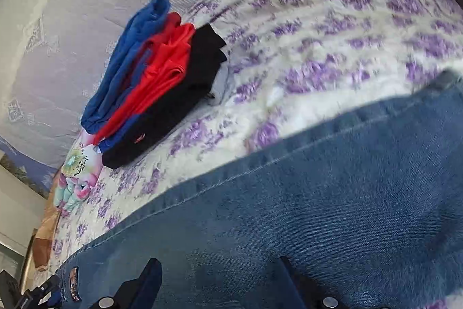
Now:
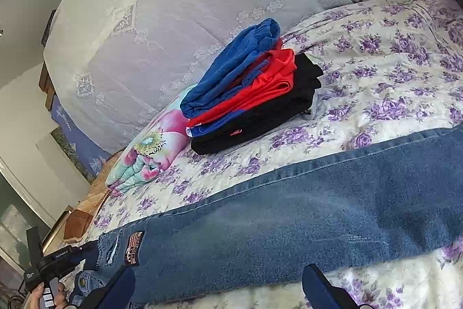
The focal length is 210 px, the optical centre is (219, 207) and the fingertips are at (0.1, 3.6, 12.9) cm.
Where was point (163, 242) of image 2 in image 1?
[92, 278]
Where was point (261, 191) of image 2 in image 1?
[150, 223]
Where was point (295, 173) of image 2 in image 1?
[179, 199]
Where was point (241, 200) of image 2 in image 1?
[136, 232]
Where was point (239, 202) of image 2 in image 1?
[135, 234]
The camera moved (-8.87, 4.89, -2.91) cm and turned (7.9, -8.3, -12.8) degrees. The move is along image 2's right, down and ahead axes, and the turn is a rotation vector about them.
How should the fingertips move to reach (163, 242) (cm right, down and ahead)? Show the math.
Same point in image 1: (92, 278)
Lens distortion: too large to triangulate
Estimated depth ≈ 27.9 cm
Right of the camera ≈ -7.7 cm
Down from the camera ≈ 4.7 cm
From the fingertips = (right, down, depth) - fingertips = (-7.7, 4.7, 27.9) - (0.1, 3.6, 12.9) = (-7.8, 1.1, 15.0) cm
If I closed now, would that point be between the fingertips? no
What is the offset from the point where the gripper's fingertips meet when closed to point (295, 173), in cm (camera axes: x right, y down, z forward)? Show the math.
Same point in image 1: (179, 199)
Lens distortion: small
Corrected for the turn = (179, 199) rotated by (-7.9, 8.3, 12.8) degrees = (209, 223)
Shift in x = 209 - 295 = -86 px
Pixels from centre = 209 - 219 = -10 px
Depth = (focal length · move right - pixels from centre · move ahead) / shift = (210 · (-8.87) - (-10) · (-2.91)) / (-86) = (-1862.7 - 29.1) / (-86) = -1891.8 / (-86) = 22.0 cm
Right of the camera ≈ 8.4 cm
Down from the camera ≈ -3.8 cm
From the fingertips = (right, down, depth) - fingertips = (8.4, -3.8, 22.0) - (0.1, 3.6, 12.9) = (8.3, -7.4, 9.1) cm
If I closed now, would that point be between the fingertips? no
